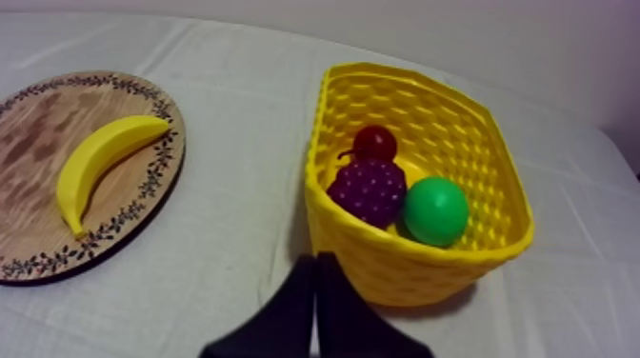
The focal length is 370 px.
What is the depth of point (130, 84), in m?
0.403
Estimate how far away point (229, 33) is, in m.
0.565
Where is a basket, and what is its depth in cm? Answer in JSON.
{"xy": [419, 267], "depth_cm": 22.2}
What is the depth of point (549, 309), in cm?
32.2
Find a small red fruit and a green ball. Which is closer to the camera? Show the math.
Small red fruit: at (375, 143), depth ≈ 37.7 cm
Green ball: at (435, 211), depth ≈ 31.4 cm
Depths: 31.4 < 37.7
Closer to the camera: green ball
